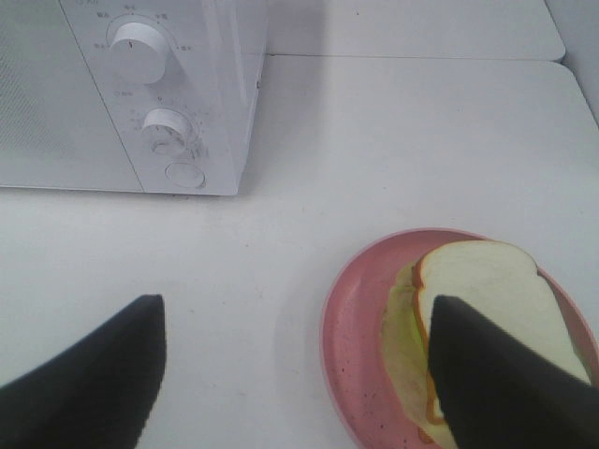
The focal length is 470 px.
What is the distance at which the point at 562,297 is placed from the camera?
14.69 inches

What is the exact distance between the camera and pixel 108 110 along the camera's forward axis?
0.374 meters

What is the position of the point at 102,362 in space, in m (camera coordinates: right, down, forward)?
(-0.035, 0.028, 0.084)

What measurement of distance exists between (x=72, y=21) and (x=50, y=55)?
40mm

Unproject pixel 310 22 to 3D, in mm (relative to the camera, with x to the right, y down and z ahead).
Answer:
(15, -255, 650)

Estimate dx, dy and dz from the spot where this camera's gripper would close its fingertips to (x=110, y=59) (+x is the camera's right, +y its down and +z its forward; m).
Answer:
(-0.124, -0.129, 0.191)

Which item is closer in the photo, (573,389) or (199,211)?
(573,389)

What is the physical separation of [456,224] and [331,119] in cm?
18.6

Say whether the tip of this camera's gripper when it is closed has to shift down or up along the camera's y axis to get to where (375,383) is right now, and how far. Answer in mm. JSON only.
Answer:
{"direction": "down", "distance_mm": 105}

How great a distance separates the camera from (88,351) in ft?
0.286

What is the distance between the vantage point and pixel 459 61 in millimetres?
601

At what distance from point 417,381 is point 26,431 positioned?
0.321 metres

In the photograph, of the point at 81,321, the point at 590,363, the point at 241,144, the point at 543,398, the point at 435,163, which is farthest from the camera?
the point at 435,163

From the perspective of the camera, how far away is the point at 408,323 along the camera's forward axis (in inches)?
14.35

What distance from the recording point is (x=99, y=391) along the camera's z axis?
0.081 meters

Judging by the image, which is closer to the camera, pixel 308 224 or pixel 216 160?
pixel 216 160

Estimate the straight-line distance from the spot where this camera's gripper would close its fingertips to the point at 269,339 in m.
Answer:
0.282

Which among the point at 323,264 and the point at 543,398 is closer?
the point at 543,398

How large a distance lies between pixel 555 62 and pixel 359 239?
38.1 cm

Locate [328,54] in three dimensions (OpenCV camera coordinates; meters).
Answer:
(0.039, -0.198, 0.610)

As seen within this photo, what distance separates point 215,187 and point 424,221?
20.5 cm

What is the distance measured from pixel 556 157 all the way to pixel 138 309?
514mm

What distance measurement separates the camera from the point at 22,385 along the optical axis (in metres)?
0.076

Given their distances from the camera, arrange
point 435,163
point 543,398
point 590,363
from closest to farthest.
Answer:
point 543,398 < point 590,363 < point 435,163

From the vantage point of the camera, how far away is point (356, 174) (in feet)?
1.615

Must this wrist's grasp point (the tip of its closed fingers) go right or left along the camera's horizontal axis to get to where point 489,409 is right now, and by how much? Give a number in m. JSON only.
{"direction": "right", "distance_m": 0.036}

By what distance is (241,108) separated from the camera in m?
0.438
